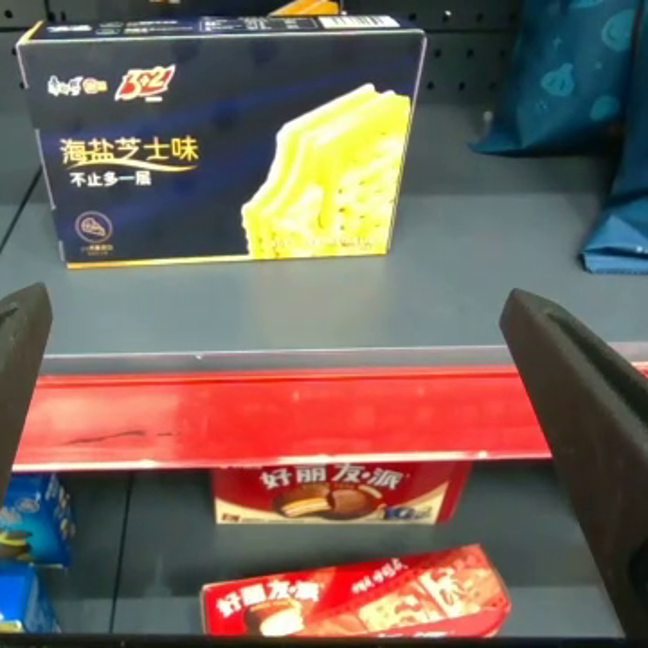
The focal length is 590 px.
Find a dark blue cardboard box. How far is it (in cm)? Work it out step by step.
Position in the image: (225, 146)
Endpoints: (38, 146), (408, 134)
Size in pixels = √((408 - 38)² + (146 - 134)²) = 370 px
Actual size ≈ 17.6 cm
Distance = focal length × actual size / size in pixels = 590 × 17.6 / 370 = 28.1 cm
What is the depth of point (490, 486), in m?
0.635
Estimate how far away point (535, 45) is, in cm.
38.5
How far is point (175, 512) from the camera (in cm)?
61.7
